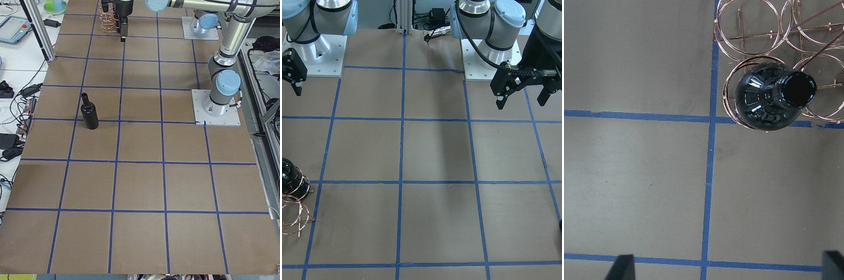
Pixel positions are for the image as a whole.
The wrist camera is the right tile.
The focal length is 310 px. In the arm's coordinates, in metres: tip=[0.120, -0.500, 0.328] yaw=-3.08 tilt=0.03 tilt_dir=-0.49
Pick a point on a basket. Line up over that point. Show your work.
Basket: pixel (755, 20)
Going straight down, the gripper lands at: (716, 167)
Error right in the image ≈ 0.060 m
Error up in the image ≈ 0.222 m
Image right, in the arm's axes = (cos(yaw), sin(yaw)) = (cos(-3.08), sin(-3.08)) = (-0.998, -0.062)
Image up, in the arm's axes = (-sin(yaw), cos(yaw)) = (0.062, -0.998)
Move = error right × image right + error up × image up = 0.060 × (-0.998, -0.062) + 0.222 × (0.062, -0.998) = (-0.046, -0.225) m
Goal = tip + move = (0.120, -0.500) + (-0.046, -0.225) = (0.074, -0.725) m
Distance to move = √((-0.046)² + (-0.225)²) = 0.230 m
Already lined up (within 0.02 m)? 0.230 ≥ 0.02, so no
